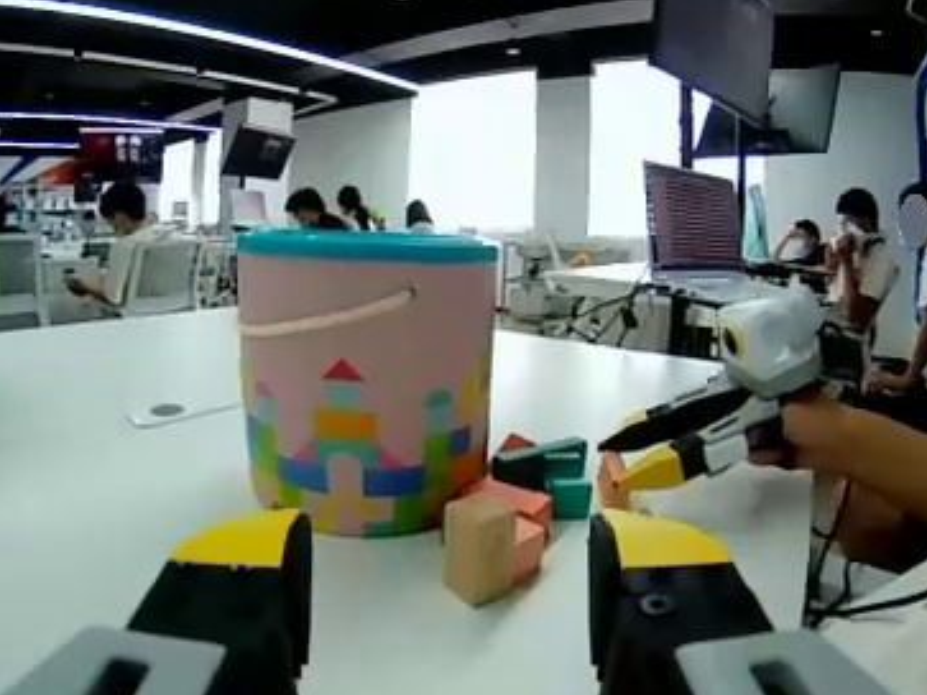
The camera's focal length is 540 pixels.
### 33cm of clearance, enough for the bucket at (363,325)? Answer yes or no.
Yes

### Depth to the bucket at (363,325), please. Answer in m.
Roughly 0.321m

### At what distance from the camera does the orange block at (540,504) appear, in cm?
Roughly 33.7cm

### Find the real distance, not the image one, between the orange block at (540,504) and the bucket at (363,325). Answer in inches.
Roughly 6.6in

